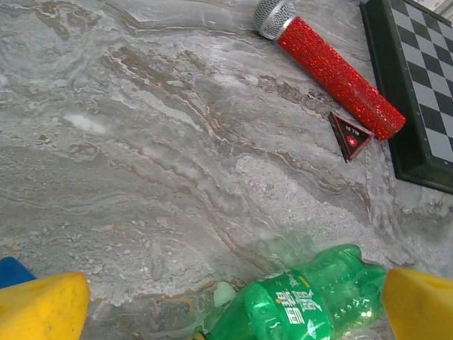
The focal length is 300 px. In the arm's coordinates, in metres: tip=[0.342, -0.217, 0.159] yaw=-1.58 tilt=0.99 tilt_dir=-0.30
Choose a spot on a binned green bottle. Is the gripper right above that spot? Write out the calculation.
Binned green bottle: pixel (294, 311)
Where the gripper would land: (156, 311)
Error right in the picture ≈ 0.076 m
Error up in the picture ≈ -0.002 m
Picture right, in the arm's axes = (cos(yaw), sin(yaw)) = (cos(-1.58), sin(-1.58)) = (-0.009, -1.000)
Picture up, in the arm's axes = (-sin(yaw), cos(yaw)) = (1.000, -0.009)
Move = error right × picture right + error up × picture up = 0.076 × (-0.009, -1.000) + (-0.002) × (1.000, -0.009) = (-0.003, -0.076) m
New position = tip + move = (0.342, -0.217) + (-0.003, -0.076) = (0.339, -0.293) m
Length of the move = √((-0.003)² + (-0.076)²) = 0.076 m
Lined up (within 0.02 m)? 0.076 ≥ 0.02, so no
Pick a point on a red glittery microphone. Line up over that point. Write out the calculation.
Red glittery microphone: pixel (279, 24)
Where the gripper would land: (156, 311)
Error right in the picture ≈ 0.099 m
Error up in the picture ≈ 0.307 m
Picture right, in the arm's axes = (cos(yaw), sin(yaw)) = (cos(-1.58), sin(-1.58)) = (-0.009, -1.000)
Picture up, in the arm's axes = (-sin(yaw), cos(yaw)) = (1.000, -0.009)
Move = error right × picture right + error up × picture up = 0.099 × (-0.009, -1.000) + 0.307 × (1.000, -0.009) = (0.306, -0.102) m
New position = tip + move = (0.342, -0.217) + (0.306, -0.102) = (0.648, -0.319) m
Length of the move = √(0.306² + (-0.102)²) = 0.323 m
Already lined up (within 0.02 m)? 0.323 ≥ 0.02, so no
